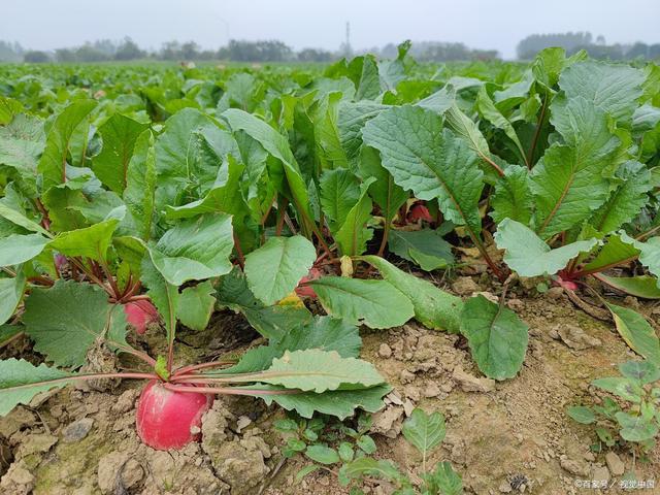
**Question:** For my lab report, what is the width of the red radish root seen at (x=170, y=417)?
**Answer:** 73 millimeters

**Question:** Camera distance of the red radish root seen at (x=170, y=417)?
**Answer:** 754 millimeters

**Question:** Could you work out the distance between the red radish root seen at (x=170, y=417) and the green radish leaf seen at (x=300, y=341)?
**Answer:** 155 millimeters

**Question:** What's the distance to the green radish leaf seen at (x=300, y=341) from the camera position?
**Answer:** 819 millimeters

